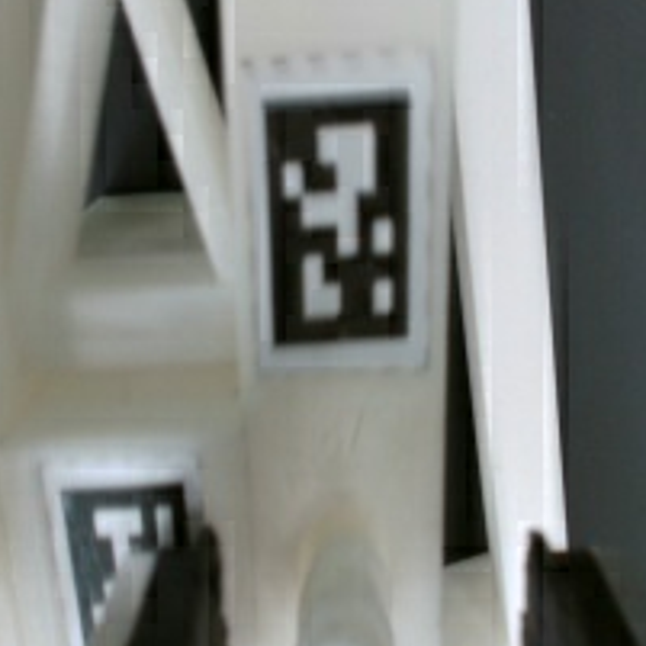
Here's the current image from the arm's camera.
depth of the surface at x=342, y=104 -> about 0.071 metres
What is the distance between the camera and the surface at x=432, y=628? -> about 0.081 metres
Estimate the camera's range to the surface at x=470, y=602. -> about 0.179 metres
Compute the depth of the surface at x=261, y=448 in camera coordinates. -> about 0.077 metres
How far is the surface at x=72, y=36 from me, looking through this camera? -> about 0.082 metres
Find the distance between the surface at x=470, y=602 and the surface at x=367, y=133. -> about 0.137 metres
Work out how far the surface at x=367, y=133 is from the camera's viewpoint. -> about 0.071 metres
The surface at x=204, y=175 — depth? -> about 0.082 metres
